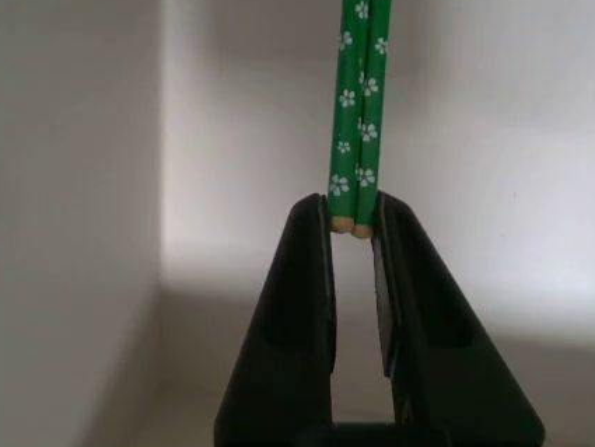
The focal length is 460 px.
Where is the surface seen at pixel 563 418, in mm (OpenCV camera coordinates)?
(146, 107, 244)

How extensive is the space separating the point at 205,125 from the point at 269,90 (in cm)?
3.5

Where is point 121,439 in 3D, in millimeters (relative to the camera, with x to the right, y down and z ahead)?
(-82, 101, 216)

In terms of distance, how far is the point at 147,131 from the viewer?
207mm

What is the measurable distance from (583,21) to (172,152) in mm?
187

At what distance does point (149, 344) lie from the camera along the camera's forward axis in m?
0.236

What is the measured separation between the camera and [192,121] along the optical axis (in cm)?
21.6

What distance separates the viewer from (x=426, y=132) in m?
0.204

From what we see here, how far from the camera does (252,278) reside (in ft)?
0.782

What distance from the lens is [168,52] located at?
206mm

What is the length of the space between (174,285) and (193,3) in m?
0.137

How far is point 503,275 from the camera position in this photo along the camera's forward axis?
22.3 cm

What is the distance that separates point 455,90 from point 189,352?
0.626 ft

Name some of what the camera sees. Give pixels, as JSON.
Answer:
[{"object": "chopsticks", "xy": [359, 80]}]

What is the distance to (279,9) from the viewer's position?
7.63 inches
